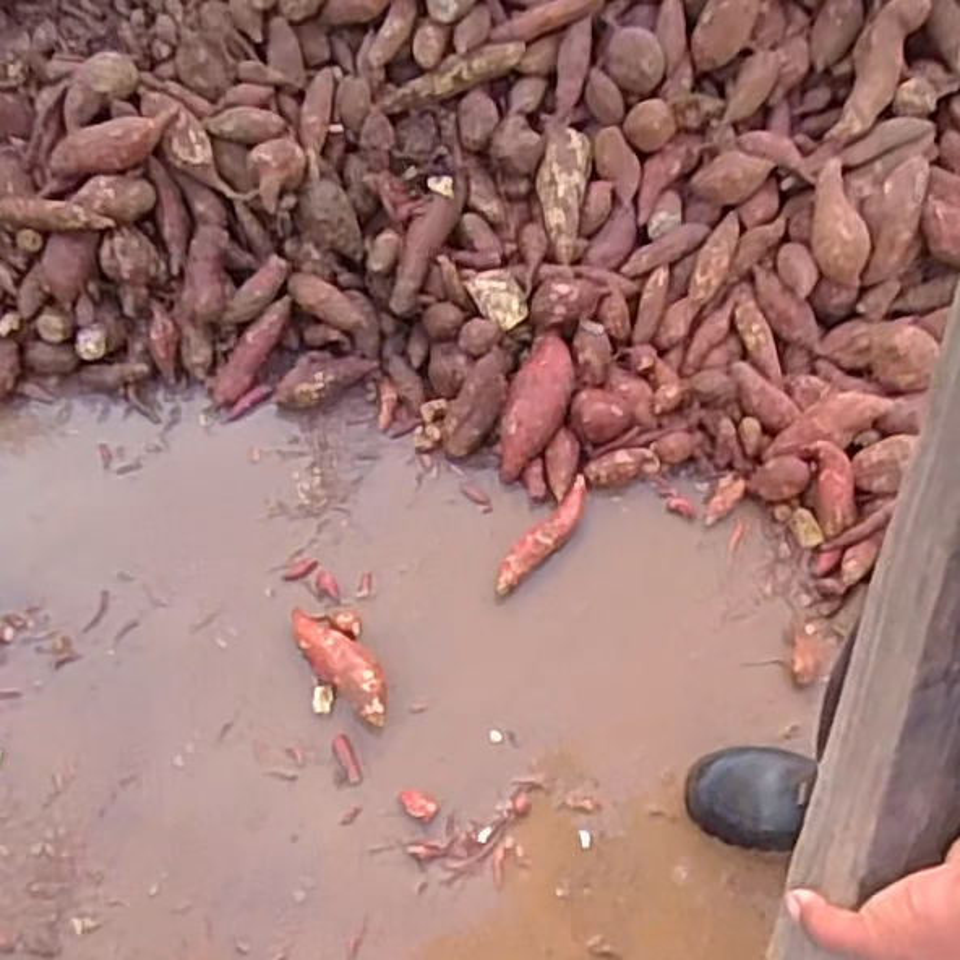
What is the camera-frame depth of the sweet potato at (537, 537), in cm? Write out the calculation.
Edge pixels: (587, 491), (495, 594)
Physical span across the line of sight ~ 18.5 cm
Apparent span = sqrt((587 - 495)**2 + (594 - 491)**2) = 138 px
Focal length ~ 1000 px
Depth = focal length * physical span / apparent span = 1000 * 18.5 / 138 = 134.1 cm
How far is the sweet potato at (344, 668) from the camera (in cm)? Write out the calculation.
Edge pixels: (317, 614), (373, 727)
Physical span across the line of sight ~ 15.6 cm
Apparent span = sqrt((373 - 317)**2 + (727 - 614)**2) = 126 px
Depth = focal length * physical span / apparent span = 1000 * 15.6 / 126 = 123.8 cm
